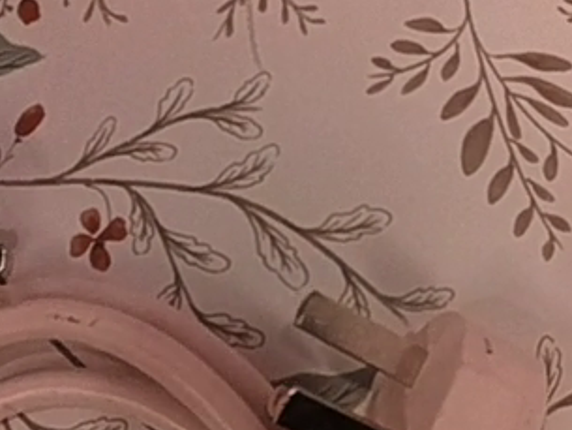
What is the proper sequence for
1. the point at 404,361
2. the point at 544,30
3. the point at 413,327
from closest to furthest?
the point at 404,361 < the point at 413,327 < the point at 544,30

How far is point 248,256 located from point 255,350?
18 mm

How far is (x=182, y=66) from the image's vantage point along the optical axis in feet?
0.45

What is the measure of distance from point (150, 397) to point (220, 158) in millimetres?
49

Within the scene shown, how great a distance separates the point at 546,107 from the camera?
131mm

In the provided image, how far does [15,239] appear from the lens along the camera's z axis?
12.5cm

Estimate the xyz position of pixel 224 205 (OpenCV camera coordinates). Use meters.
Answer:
(-0.012, -0.002, 0.126)

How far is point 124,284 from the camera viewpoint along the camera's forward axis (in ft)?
0.40

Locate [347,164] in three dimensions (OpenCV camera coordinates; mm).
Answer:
(12, -10, 128)

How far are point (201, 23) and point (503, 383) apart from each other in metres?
0.10

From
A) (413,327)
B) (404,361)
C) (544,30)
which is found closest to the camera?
(404,361)

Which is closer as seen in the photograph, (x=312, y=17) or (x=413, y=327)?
(x=413, y=327)

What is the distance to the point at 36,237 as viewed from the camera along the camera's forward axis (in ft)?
0.41

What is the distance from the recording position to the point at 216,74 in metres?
0.14

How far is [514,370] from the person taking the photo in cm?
8.6

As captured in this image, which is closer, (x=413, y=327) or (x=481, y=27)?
(x=413, y=327)

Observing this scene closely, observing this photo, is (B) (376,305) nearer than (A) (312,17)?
Yes

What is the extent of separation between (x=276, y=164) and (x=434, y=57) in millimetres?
42

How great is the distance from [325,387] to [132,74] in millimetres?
78

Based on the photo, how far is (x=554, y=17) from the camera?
13.9 centimetres

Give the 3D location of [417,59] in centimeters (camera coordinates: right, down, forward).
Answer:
(2.8, -3.4, 13.5)

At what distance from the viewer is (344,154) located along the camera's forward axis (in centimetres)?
12.8
